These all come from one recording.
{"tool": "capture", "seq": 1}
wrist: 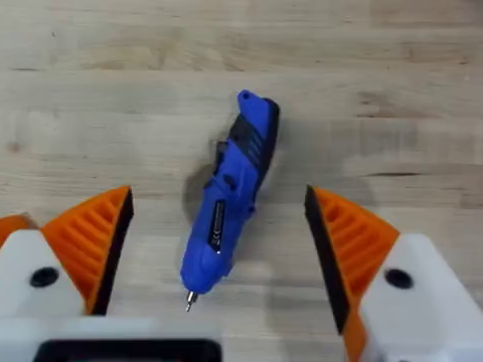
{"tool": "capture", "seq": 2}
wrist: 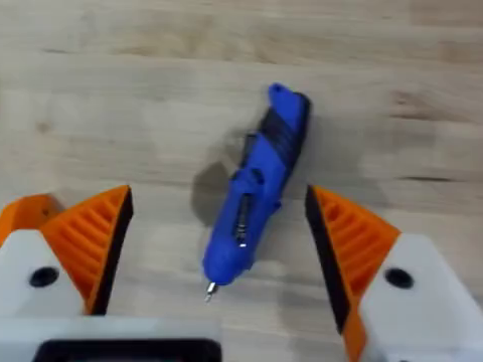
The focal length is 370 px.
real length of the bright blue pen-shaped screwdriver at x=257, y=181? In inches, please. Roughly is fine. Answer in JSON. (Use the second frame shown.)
{"answer_in": 8}

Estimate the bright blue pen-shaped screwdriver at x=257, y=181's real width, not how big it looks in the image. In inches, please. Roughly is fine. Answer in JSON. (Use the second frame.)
{"answer_in": 2}

